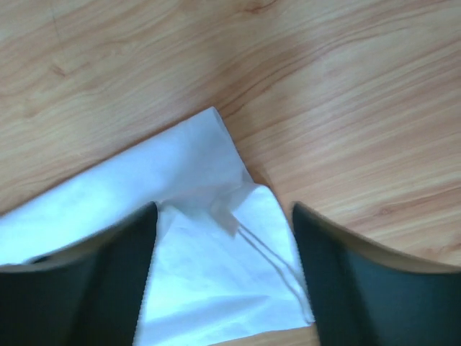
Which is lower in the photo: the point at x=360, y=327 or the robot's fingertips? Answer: The point at x=360, y=327.
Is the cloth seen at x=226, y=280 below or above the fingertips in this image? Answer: Below.
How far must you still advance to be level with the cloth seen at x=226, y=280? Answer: Roughly 7mm.
